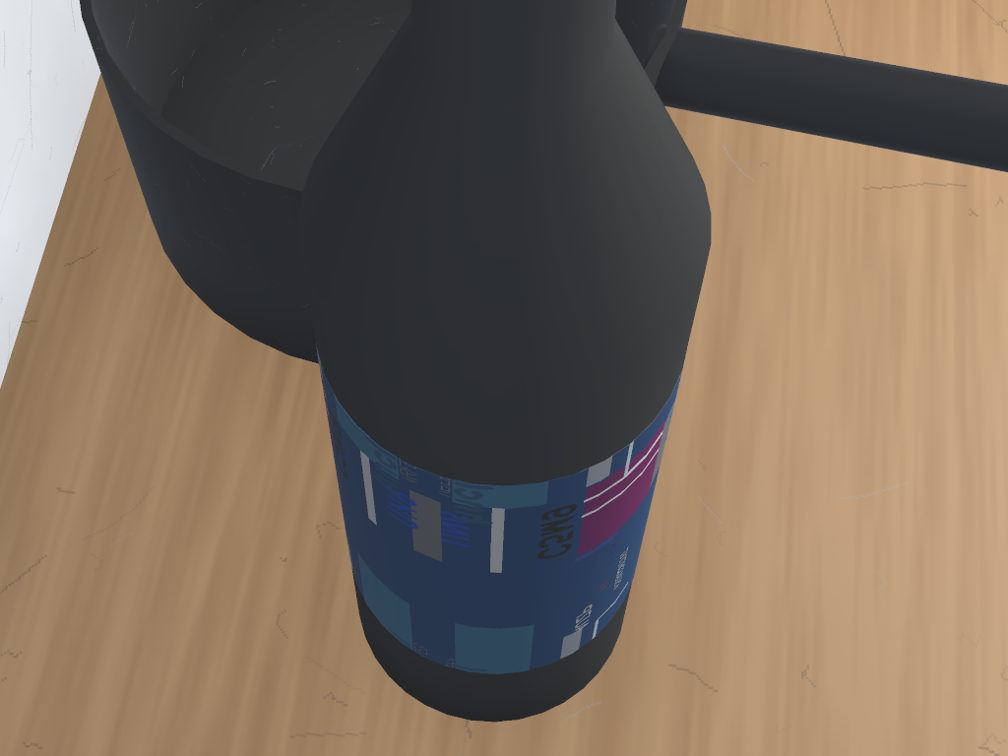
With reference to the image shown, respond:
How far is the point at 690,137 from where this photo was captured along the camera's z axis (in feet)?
1.785

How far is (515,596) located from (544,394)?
0.094 metres

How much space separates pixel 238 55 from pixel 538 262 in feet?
1.029

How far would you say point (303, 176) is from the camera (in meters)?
0.528

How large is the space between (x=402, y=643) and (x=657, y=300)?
161 millimetres

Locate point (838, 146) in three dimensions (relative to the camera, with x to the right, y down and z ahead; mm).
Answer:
(111, -77, 543)

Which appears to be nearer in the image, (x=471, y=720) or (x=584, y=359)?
(x=584, y=359)

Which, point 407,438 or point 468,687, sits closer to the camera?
point 407,438

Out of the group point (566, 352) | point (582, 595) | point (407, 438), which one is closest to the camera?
point (566, 352)

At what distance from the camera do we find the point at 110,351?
0.500 m

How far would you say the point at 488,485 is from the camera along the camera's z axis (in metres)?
0.315

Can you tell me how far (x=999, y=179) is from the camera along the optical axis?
53.8 cm

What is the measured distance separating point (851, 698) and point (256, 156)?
252mm

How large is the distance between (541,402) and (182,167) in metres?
0.183

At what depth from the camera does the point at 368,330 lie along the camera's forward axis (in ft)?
0.934

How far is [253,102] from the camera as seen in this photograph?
54.2 centimetres

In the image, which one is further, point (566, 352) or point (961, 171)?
point (961, 171)

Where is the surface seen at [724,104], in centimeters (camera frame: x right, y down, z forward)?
(5.9, -7.3, 43.9)

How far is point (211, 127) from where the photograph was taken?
1.762 feet

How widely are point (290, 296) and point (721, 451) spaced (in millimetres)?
135

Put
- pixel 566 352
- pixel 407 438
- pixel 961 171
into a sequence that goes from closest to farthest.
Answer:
pixel 566 352 → pixel 407 438 → pixel 961 171

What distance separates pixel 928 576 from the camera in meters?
0.469

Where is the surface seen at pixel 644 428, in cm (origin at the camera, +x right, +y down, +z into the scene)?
(2.7, 1.0, 32.1)
